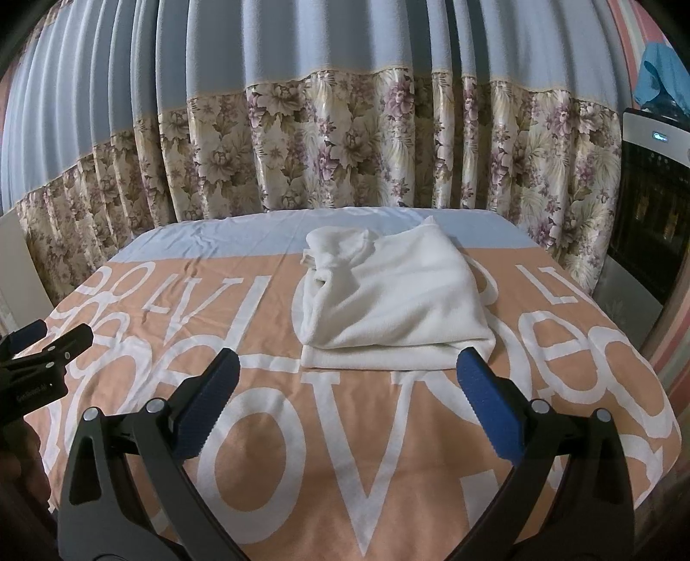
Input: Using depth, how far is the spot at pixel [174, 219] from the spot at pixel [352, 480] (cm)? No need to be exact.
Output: 106 cm
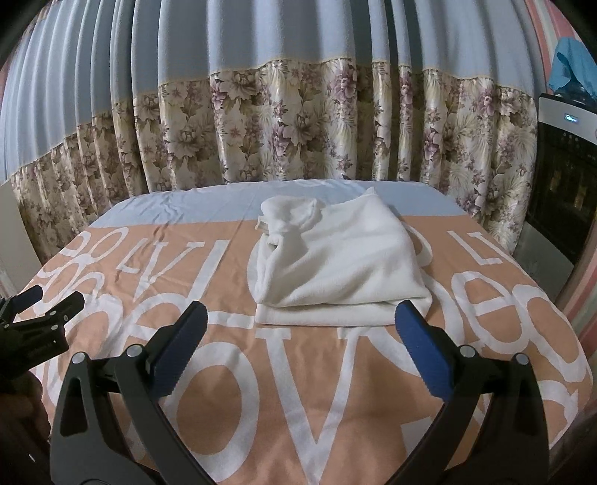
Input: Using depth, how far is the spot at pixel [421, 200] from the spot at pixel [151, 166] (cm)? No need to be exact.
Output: 100 cm
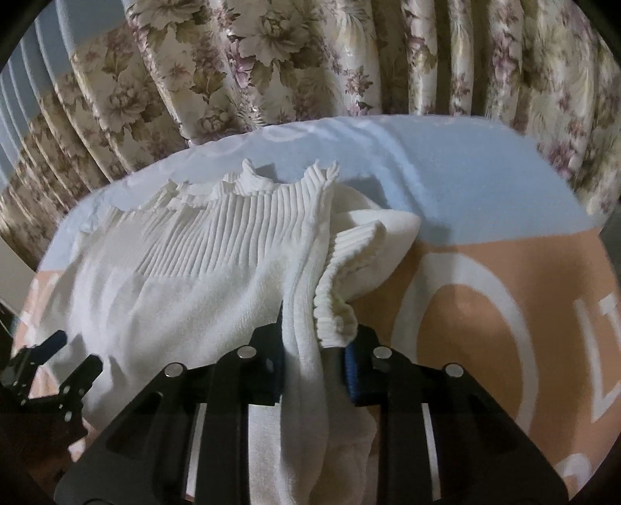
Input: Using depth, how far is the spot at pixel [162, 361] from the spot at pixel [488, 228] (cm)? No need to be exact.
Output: 26 cm
